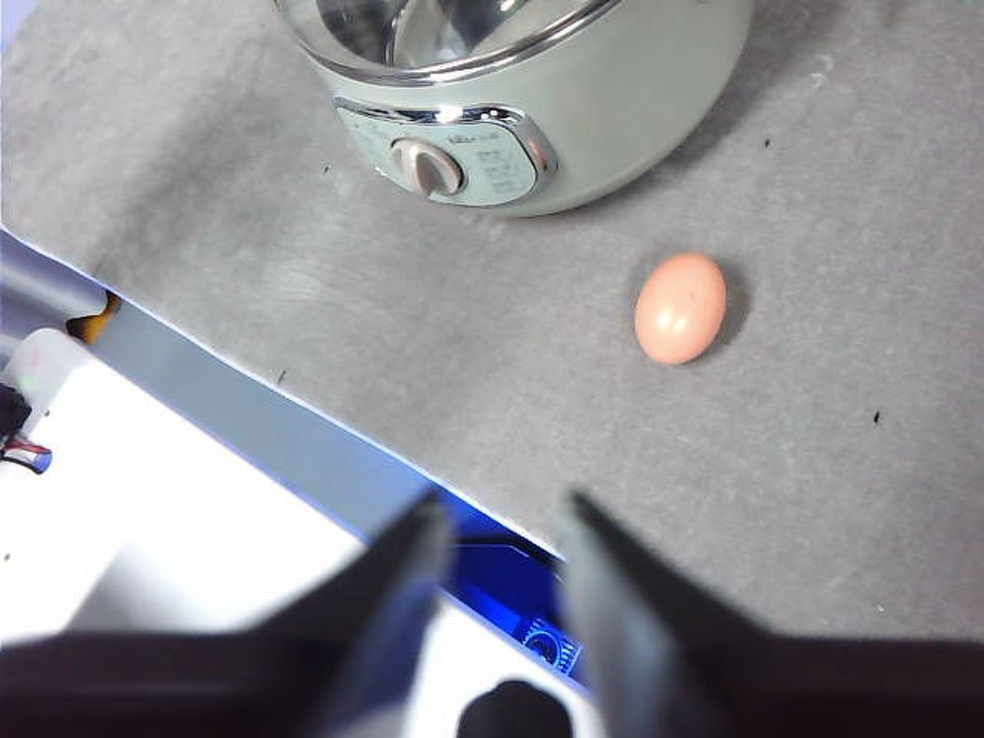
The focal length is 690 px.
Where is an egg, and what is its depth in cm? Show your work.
Position in the image: (681, 303)
Edge pixels: (680, 254), (680, 363)
Span in the image = 363 − 254 = 109 px
Real span ≈ 5.6 cm
Depth = focal length × real span ÷ span in the image = 690 × 5.6 ÷ 109 = 35.4 cm
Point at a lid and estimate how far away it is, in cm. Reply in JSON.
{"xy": [391, 42], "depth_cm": 45.8}
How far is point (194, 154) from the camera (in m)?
0.56
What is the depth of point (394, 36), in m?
0.46
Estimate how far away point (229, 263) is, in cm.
50.9
